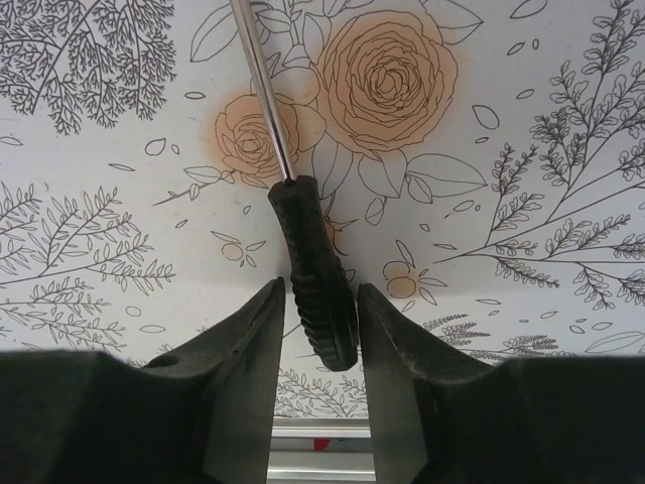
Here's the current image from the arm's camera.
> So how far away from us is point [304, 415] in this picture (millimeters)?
191 millimeters
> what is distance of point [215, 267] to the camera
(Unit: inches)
6 inches
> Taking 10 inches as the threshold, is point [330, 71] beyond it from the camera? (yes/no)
no
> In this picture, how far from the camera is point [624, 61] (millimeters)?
104 millimeters
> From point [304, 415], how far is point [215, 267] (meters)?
0.09 meters
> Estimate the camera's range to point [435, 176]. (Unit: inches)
5 inches
